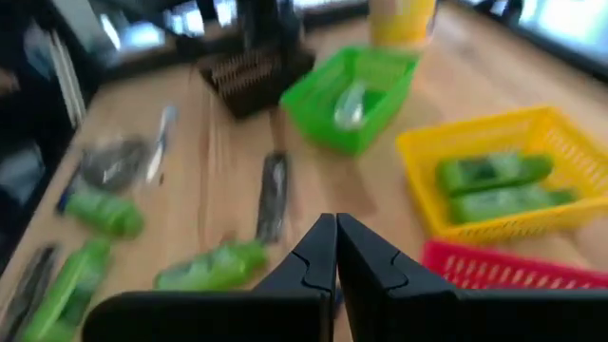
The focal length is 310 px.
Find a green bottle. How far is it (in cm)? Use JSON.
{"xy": [58, 316], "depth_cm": 25.4}
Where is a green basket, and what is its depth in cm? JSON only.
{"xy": [378, 66], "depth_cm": 41.6}
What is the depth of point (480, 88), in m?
0.408
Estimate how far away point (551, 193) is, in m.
0.256
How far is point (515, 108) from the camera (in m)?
0.367
